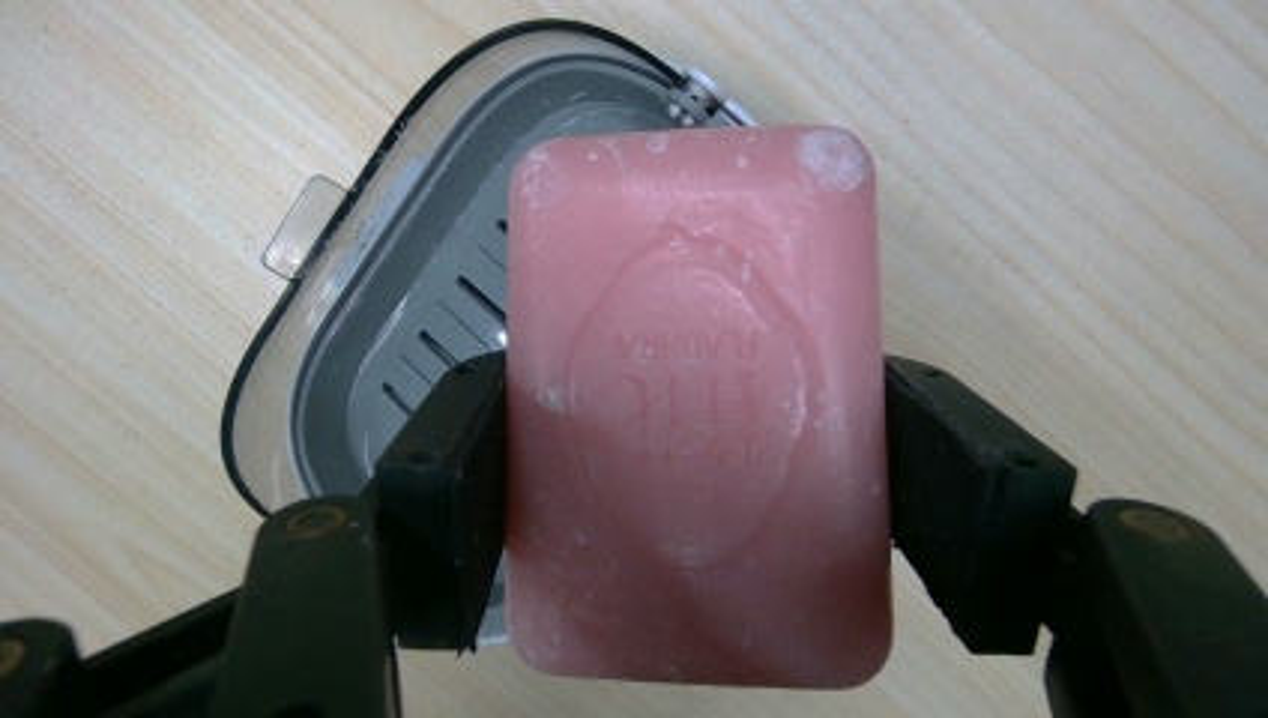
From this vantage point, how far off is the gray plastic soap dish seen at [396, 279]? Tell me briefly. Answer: About 15.2 cm.
